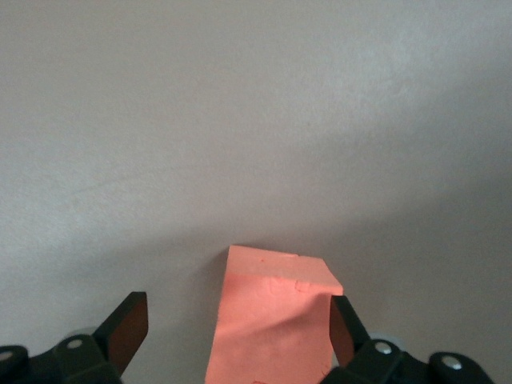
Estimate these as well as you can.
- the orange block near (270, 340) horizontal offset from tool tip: right: 1.6 cm
